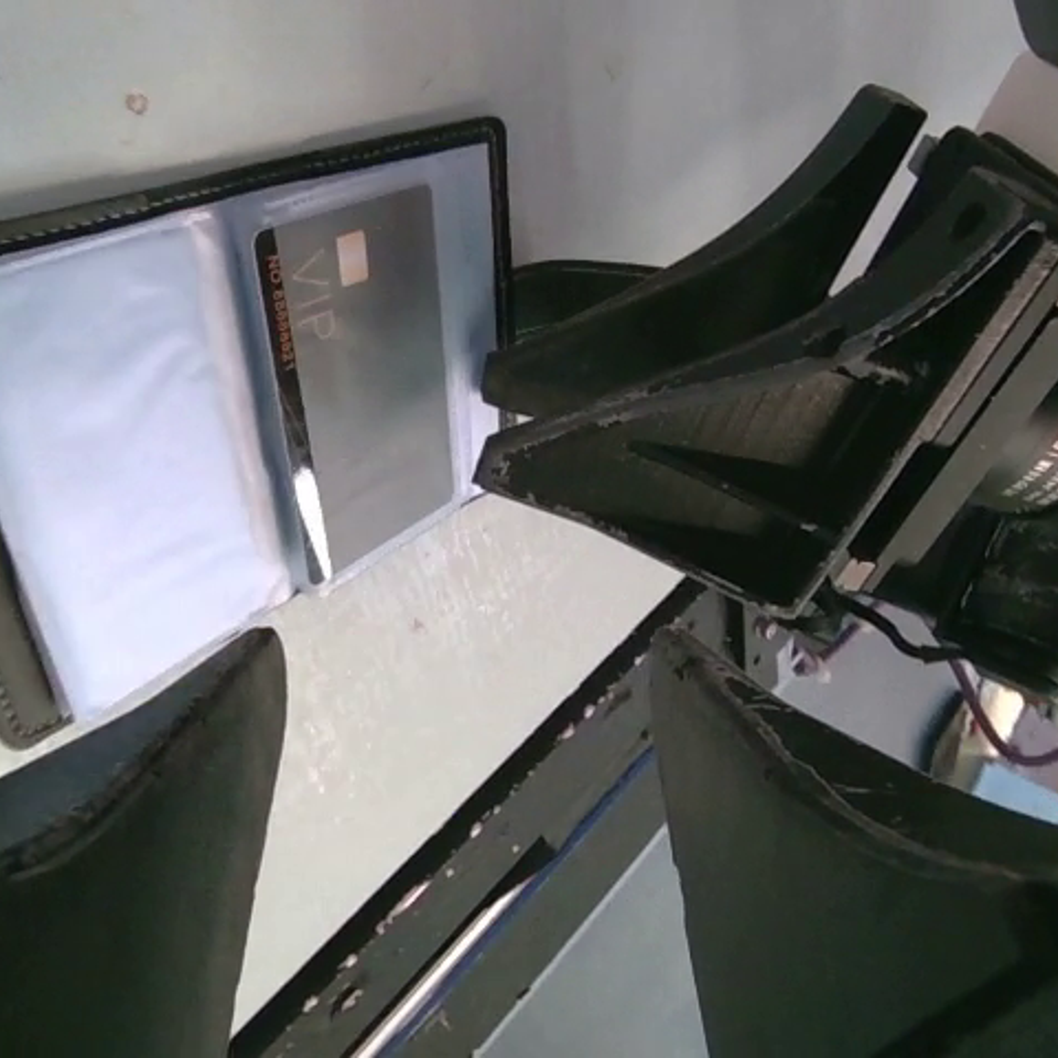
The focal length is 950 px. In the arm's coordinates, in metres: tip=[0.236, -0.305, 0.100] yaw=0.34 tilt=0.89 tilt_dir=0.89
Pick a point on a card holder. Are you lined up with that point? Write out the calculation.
Card holder: pixel (89, 452)
Where the gripper would land if lowered straight down: (173, 490)
Error right in the image ≈ -0.016 m
Error up in the image ≈ 0.013 m
Image right, in the arm's axes = (cos(yaw), sin(yaw)) = (cos(0.34), sin(0.34)) = (0.943, 0.333)
Image up, in the arm's axes = (-sin(yaw), cos(yaw)) = (-0.333, 0.943)
Move = error right × image right + error up × image up = -0.016 × (0.943, 0.333) + 0.013 × (-0.333, 0.943) = (-0.019, 0.007) m
Target = tip + move = (0.236, -0.305) + (-0.019, 0.007) = (0.217, -0.298) m
Length of the move = √((-0.019)² + 0.007²) = 0.02025 m
Lined up (within 0.02 m)? 0.02025 ≥ 0.02, so no
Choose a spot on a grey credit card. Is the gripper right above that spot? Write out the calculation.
Grey credit card: pixel (342, 263)
Where the gripper would land if lowered straight down: (173, 490)
Error right in the image ≈ 0.049 m
Error up in the image ≈ 0.041 m
Image right, in the arm's axes = (cos(yaw), sin(yaw)) = (cos(0.34), sin(0.34)) = (0.943, 0.333)
Image up, in the arm's axes = (-sin(yaw), cos(yaw)) = (-0.333, 0.943)
Move = error right × image right + error up × image up = 0.049 × (0.943, 0.333) + 0.041 × (-0.333, 0.943) = (0.033, 0.055) m
Target = tip + move = (0.236, -0.305) + (0.033, 0.055) = (0.269, -0.250) m
Length of the move = √(0.033² + 0.055²) = 0.064 m
Lined up (within 0.02 m)? 0.064 ≥ 0.02, so no
